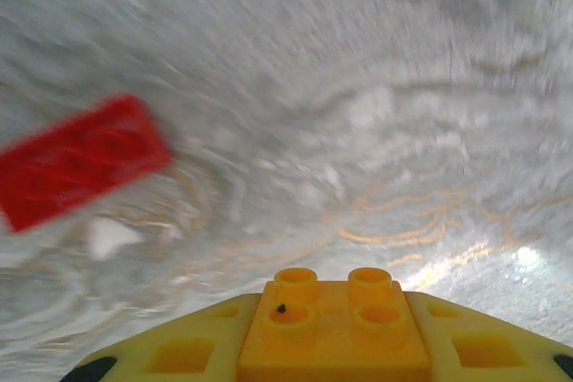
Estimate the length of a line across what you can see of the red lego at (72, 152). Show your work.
Physical size ≈ 3.1 cm
Endpoints: (60, 125), (93, 198)
Size in pixels = √((93 − 60)² + (198 − 125)²) = 80 px
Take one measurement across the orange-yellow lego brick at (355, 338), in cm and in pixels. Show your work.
Physical size ≈ 3.1 cm
Endpoints: (246, 338), (420, 338)
Size in pixels = 420 − 246 = 174 px
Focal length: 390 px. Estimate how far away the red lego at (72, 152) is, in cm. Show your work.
Distance from the camera = focal length × physical size / size in pixels = 390 × 3.1 / 80 = 15.1 cm
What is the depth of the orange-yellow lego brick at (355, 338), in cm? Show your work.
Distance from the camera = focal length × physical size / size in pixels = 390 × 3.1 / 174 = 6.9 cm
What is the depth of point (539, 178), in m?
0.200
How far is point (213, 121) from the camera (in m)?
0.178
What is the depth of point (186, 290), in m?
0.183
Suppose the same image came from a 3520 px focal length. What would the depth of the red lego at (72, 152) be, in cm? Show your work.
Distance from the camera = focal length × physical size / size in pixels = 3520 × 3.1 / 80 = 136.4 cm
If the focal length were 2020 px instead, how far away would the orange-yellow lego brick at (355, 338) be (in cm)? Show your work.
Distance from the camera = focal length × physical size / size in pixels = 2020 × 3.1 / 174 = 36.0 cm
